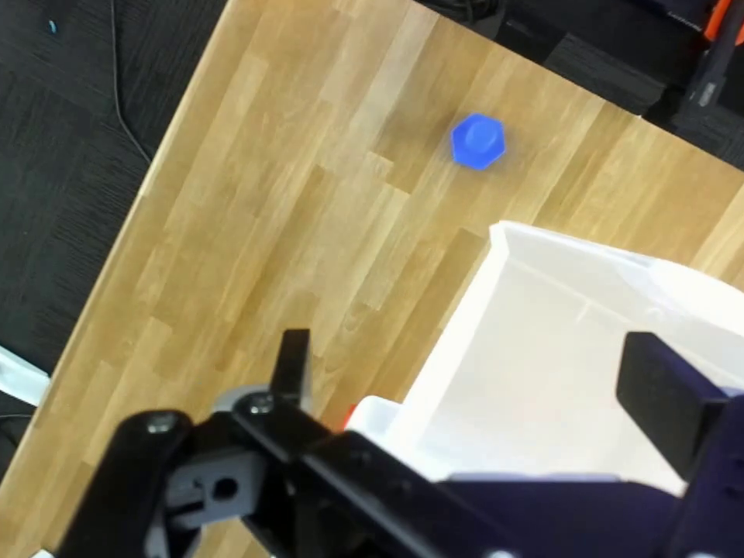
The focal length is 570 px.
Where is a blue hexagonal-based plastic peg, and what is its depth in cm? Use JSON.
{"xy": [477, 132], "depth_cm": 49.0}
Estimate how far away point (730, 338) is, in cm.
37.1
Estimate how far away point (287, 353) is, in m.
0.140
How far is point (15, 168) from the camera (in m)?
1.380
